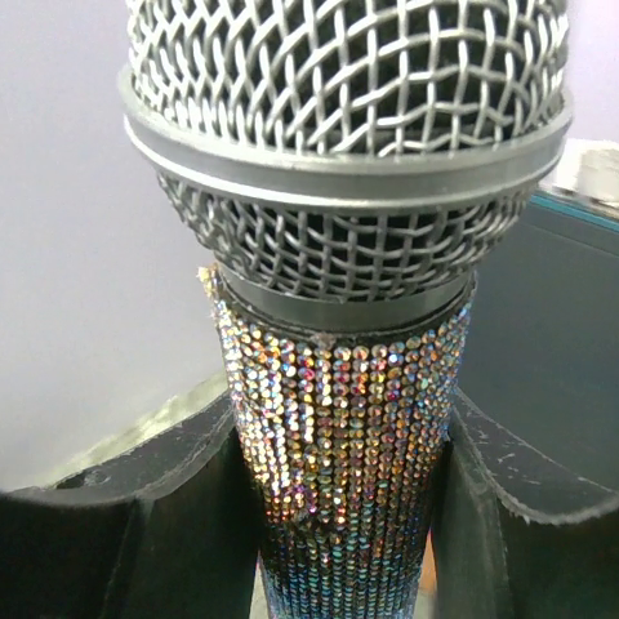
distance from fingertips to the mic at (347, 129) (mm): 100
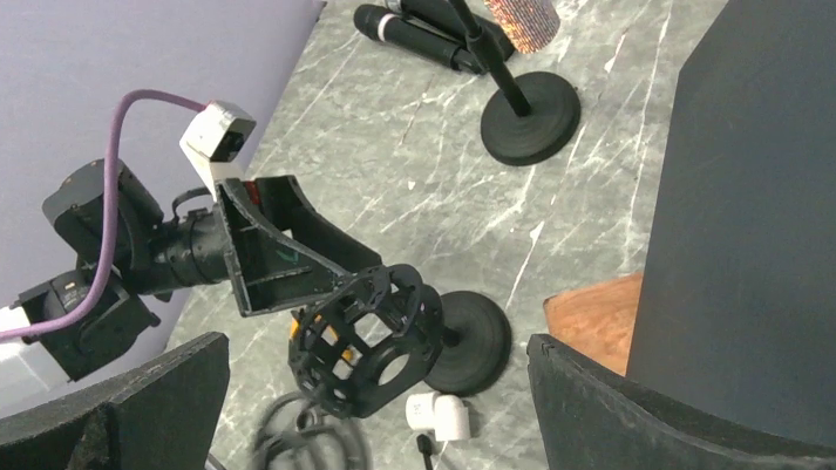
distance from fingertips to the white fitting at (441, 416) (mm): 363
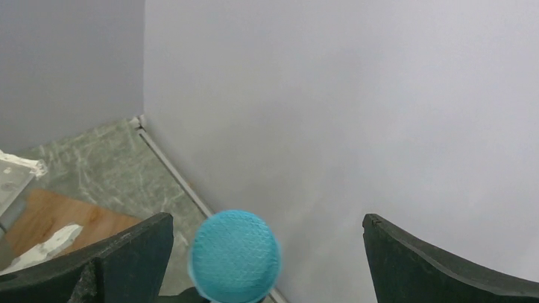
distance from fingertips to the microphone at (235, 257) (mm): 23
